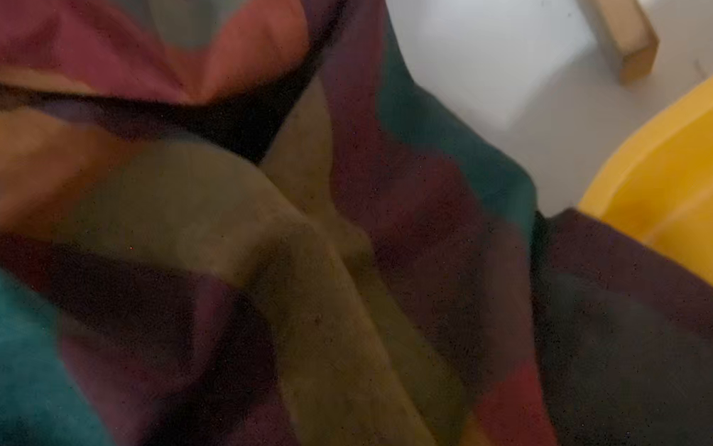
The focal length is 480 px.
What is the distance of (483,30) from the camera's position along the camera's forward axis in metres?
0.19

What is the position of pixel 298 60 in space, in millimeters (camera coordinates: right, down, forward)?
(-18, -49, 154)

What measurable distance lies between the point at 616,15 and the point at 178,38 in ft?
0.45

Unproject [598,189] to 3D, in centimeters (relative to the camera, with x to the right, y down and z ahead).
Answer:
(5.8, -0.7, 10.9)

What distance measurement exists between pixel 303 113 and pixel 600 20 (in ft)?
0.35

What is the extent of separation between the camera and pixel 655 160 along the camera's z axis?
11.0 cm

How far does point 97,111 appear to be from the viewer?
0.12 m

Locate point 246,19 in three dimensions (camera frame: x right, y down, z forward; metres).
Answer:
(-0.032, -0.056, 0.143)

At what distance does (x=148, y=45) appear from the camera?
0.12 metres

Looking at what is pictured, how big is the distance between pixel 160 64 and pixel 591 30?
0.490 feet

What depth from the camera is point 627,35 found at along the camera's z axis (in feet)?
0.49

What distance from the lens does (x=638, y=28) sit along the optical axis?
5.80 inches

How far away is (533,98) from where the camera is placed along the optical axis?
0.18 meters

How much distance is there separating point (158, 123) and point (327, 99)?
4.6 centimetres

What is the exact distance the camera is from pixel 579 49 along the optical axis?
173mm

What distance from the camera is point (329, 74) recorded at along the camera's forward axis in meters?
0.14
